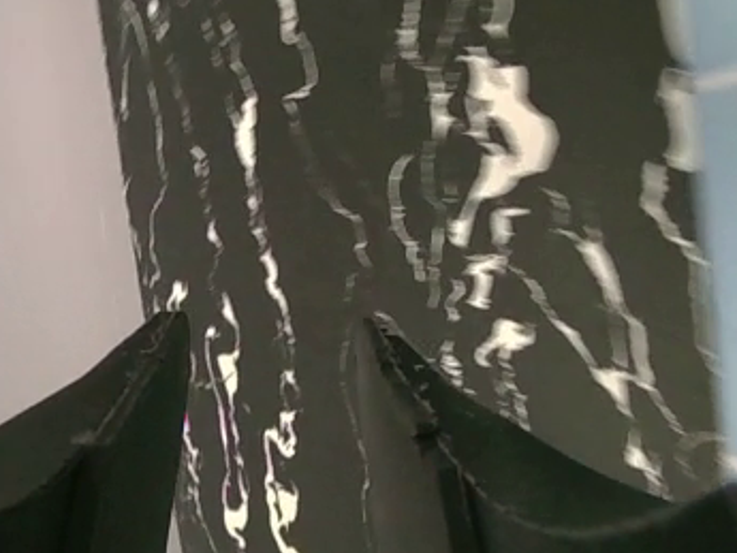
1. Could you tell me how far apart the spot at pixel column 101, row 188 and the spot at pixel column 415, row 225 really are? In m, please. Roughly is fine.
0.25 metres
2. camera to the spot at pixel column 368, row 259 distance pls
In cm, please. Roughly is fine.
29 centimetres
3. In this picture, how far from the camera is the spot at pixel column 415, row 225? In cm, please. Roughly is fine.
27 centimetres
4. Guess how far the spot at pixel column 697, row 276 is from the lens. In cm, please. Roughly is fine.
21 centimetres
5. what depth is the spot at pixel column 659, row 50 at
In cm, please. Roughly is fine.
20 centimetres
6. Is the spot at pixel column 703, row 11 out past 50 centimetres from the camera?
no
